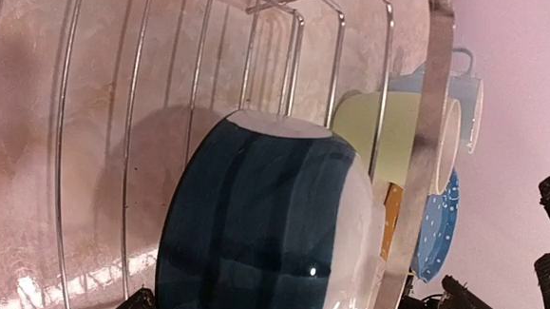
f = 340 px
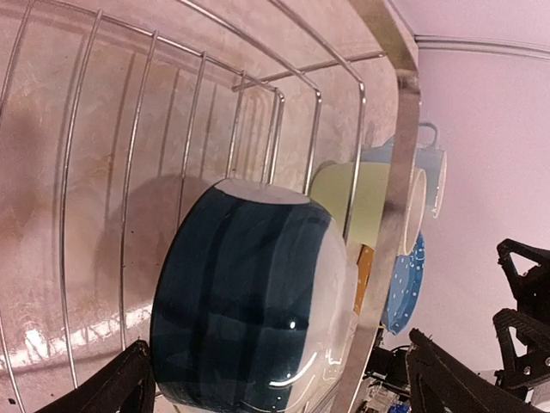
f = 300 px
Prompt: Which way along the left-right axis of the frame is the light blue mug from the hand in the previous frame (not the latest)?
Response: right

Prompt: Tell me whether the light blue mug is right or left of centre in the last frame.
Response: right

